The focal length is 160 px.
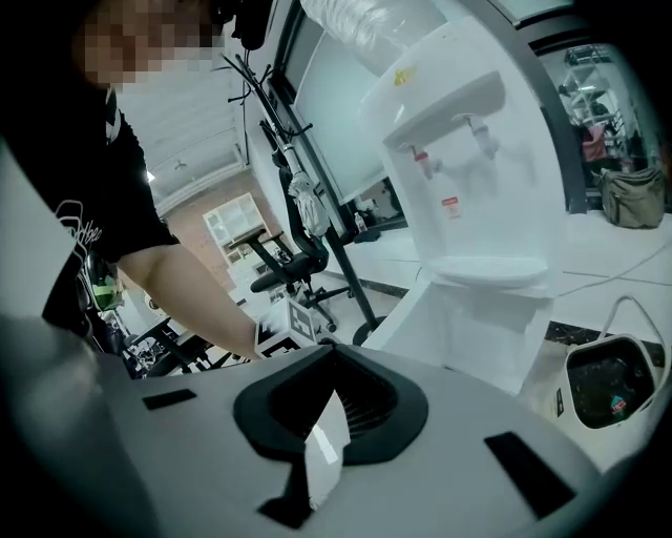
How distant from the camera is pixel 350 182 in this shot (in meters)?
1.375

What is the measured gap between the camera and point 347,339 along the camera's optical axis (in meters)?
0.886

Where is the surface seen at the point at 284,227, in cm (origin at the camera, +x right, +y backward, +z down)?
(-104.6, -306.5, -82.7)

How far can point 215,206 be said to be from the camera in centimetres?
269.8

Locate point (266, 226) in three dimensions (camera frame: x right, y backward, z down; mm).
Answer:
(-1460, -3119, -881)

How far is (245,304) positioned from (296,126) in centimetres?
305.1

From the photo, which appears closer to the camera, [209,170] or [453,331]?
[453,331]

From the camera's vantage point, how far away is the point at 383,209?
134.3 centimetres

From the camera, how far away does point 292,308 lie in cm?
22.1

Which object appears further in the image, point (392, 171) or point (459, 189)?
point (392, 171)

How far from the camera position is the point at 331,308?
1.294 m

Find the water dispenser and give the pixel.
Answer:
(461,158)

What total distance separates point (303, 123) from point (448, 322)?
6.887ft

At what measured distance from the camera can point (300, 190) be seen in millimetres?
507

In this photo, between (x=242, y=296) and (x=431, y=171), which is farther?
(x=242, y=296)

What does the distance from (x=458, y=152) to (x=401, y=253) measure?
0.647 metres

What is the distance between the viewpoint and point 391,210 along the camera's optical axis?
1299 mm

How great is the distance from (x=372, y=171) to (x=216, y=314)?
1319 mm
